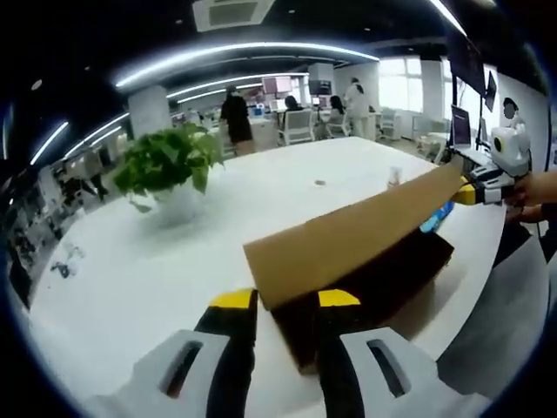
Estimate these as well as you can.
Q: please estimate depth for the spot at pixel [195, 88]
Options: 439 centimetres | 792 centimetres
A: 439 centimetres
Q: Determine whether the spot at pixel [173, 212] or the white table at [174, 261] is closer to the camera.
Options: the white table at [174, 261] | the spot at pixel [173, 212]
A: the white table at [174, 261]
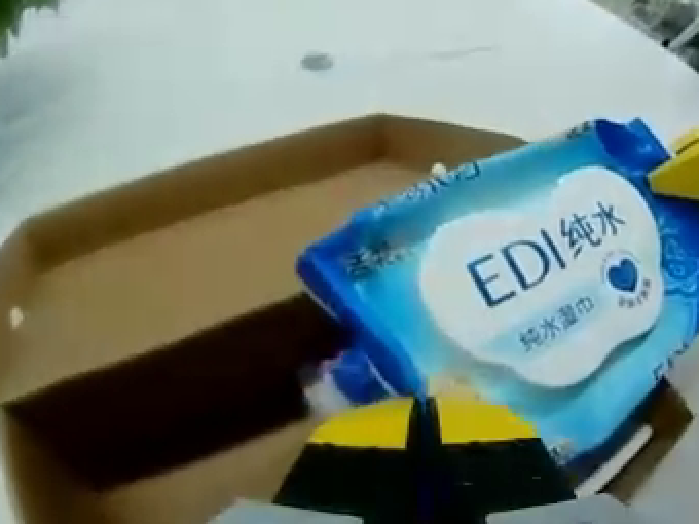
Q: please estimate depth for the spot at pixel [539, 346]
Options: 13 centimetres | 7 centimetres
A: 13 centimetres
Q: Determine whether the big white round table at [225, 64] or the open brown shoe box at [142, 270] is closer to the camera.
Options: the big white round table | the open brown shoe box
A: the open brown shoe box
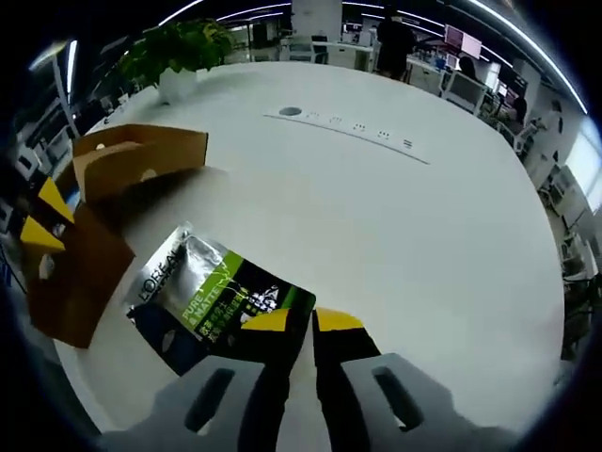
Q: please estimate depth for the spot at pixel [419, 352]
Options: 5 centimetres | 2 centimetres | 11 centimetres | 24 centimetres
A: 11 centimetres
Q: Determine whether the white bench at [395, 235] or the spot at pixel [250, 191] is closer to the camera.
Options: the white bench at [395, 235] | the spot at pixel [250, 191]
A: the white bench at [395, 235]
